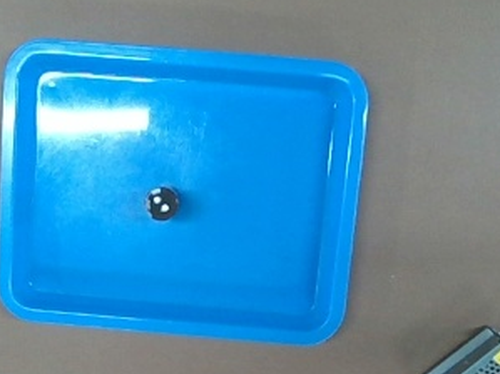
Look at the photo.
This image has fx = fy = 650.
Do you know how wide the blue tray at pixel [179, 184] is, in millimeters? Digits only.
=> 333
